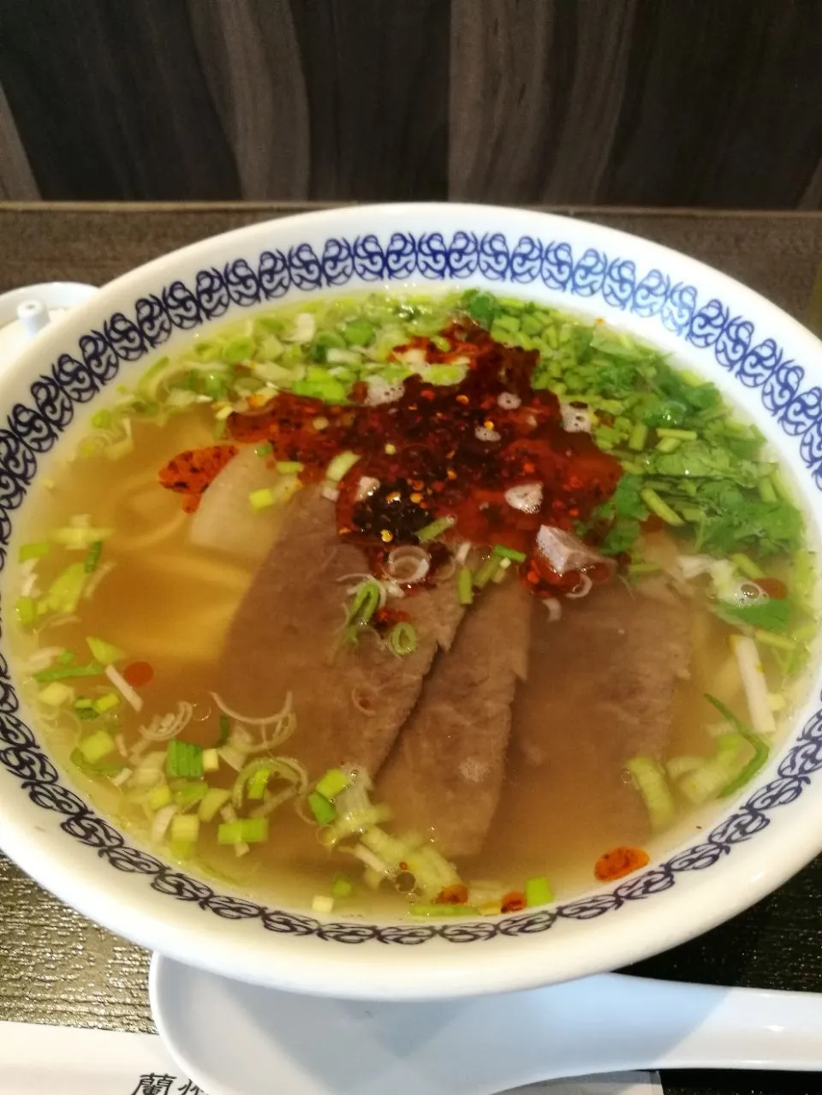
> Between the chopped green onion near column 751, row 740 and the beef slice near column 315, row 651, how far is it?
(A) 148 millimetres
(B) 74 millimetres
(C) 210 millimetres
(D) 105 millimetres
(D)
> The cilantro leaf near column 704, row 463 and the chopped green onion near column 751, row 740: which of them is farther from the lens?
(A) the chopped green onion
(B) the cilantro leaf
(B)
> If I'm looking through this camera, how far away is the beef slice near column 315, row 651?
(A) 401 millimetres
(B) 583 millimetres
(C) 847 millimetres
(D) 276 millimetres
(D)
